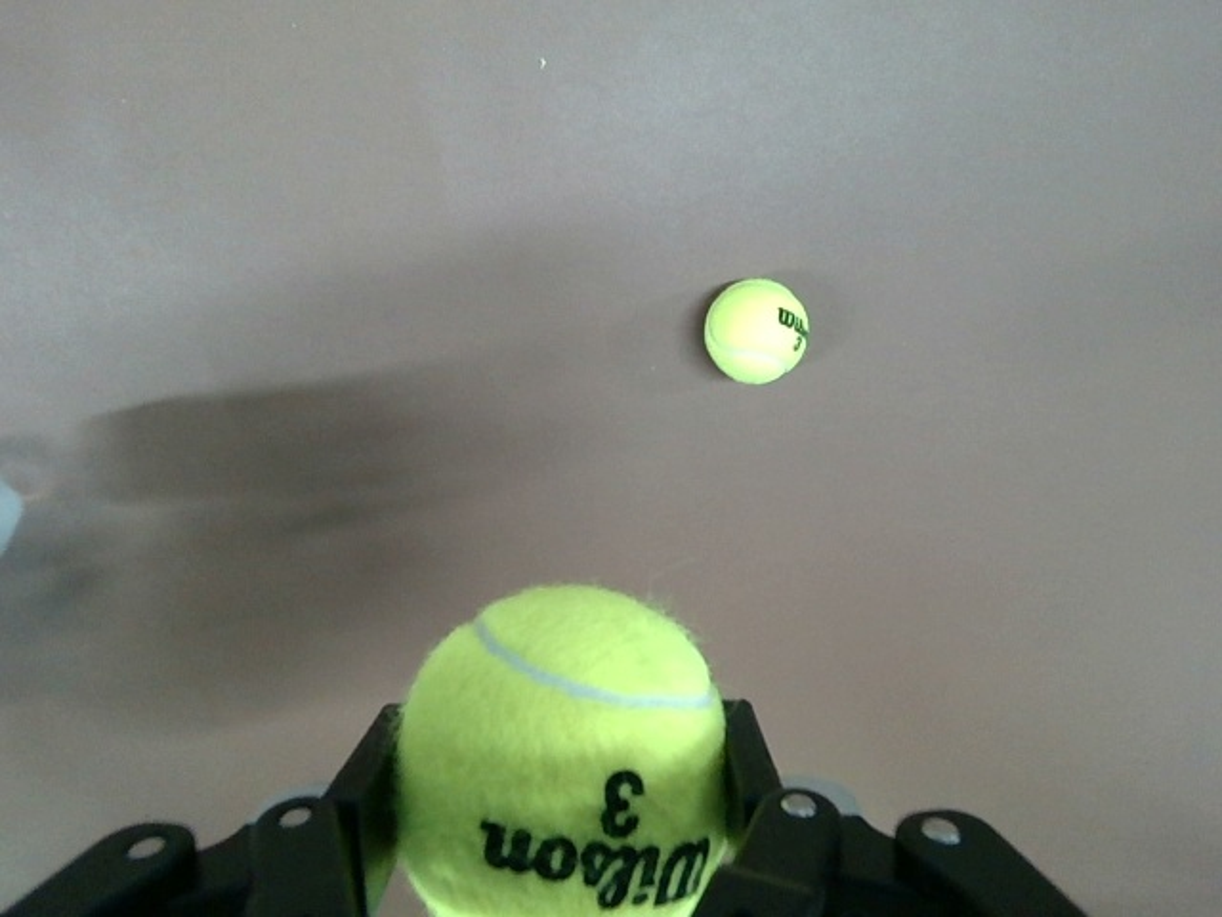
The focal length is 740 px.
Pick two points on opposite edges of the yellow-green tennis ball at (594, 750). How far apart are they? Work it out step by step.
Physical size ≈ 5.6 cm
Endpoints: (398, 750), (722, 750)
Size in pixels = 722 - 398 = 324 px
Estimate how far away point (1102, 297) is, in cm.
52.4
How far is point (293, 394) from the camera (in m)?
0.529
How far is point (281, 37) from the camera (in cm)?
45.1
